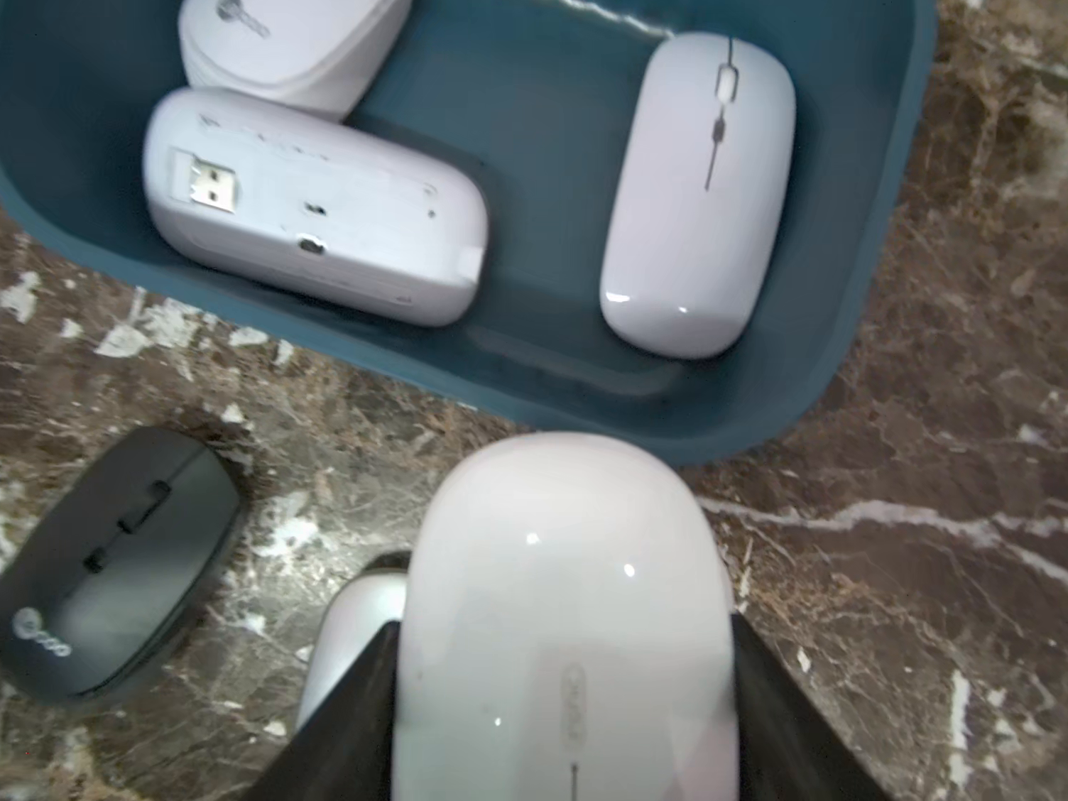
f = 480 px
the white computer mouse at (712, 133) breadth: 0.057 m
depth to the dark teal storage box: 0.190 m
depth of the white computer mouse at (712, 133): 0.163 m
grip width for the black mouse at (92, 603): 0.058 m
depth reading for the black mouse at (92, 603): 0.158 m
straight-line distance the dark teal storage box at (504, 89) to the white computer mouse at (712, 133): 0.084 m
